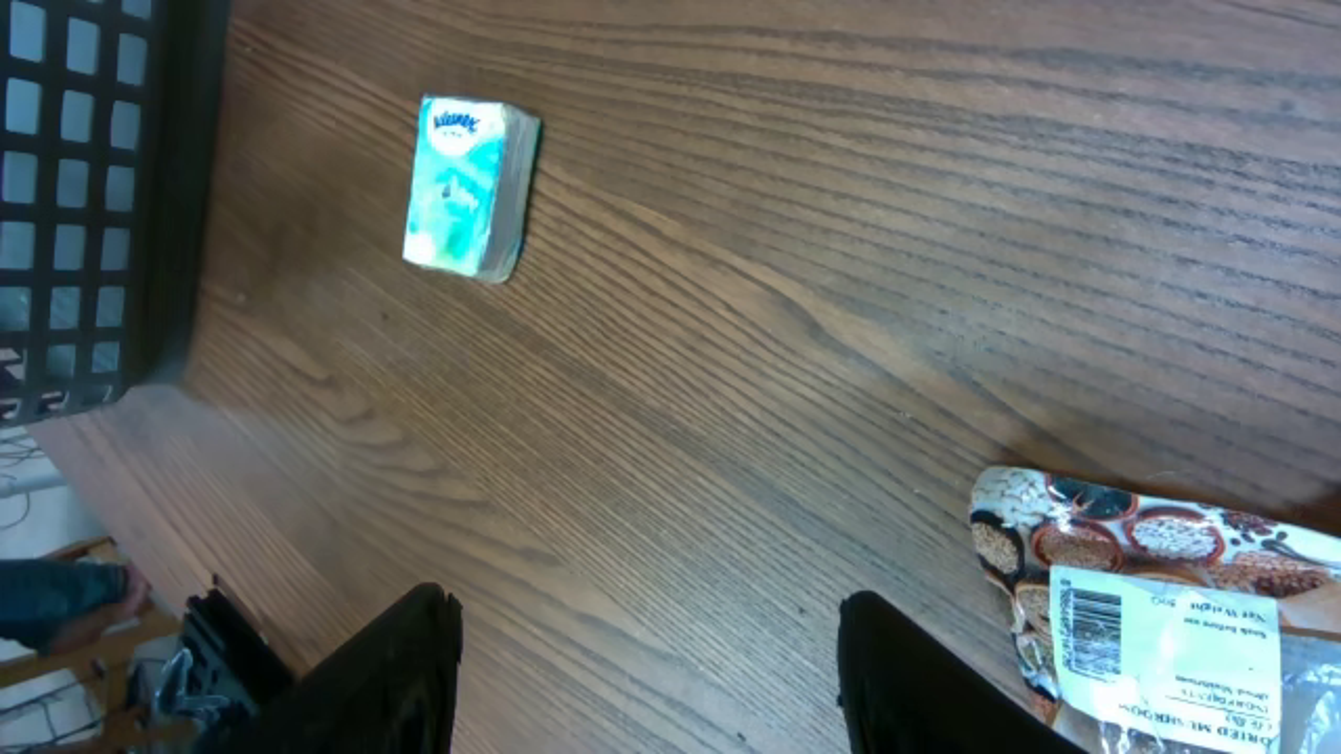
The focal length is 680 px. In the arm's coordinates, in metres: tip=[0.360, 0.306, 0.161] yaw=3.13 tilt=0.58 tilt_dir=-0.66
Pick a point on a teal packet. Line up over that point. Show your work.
Teal packet: pixel (476, 135)
Spot straight below the gripper: (886, 436)
Error right in the image ~ -0.167 m
Error up in the image ~ 0.118 m
Image right, in the arm's axes = (cos(yaw), sin(yaw)) = (cos(3.13), sin(3.13)) = (-1.000, 0.012)
Image up, in the arm's axes = (-sin(yaw), cos(yaw)) = (-0.012, -1.000)
Move = error right * image right + error up * image up = -0.167 * (-1.000, 0.012) + 0.118 * (-0.012, -1.000) = (0.166, -0.120) m
Goal = tip + move = (0.360, 0.306) + (0.166, -0.120) = (0.526, 0.186) m
Distance to move = sqrt(0.166**2 + (-0.120)**2) = 0.205 m
Lined up to begin with (within 0.02 m)? 0.205 >= 0.02, so no
